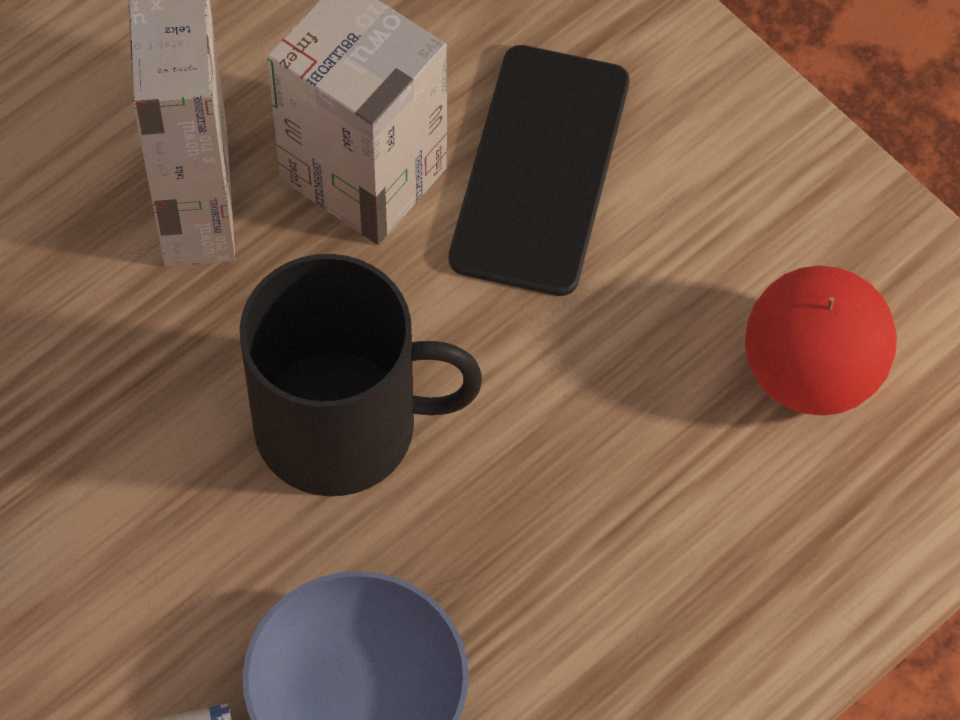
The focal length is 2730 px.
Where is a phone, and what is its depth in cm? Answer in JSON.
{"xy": [539, 170], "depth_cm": 156.2}
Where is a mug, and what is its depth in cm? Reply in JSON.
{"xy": [333, 356], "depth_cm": 151.1}
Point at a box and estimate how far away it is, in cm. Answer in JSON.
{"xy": [182, 128], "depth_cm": 141.0}
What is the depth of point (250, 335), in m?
1.421
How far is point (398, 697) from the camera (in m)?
1.423
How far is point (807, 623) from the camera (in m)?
1.448
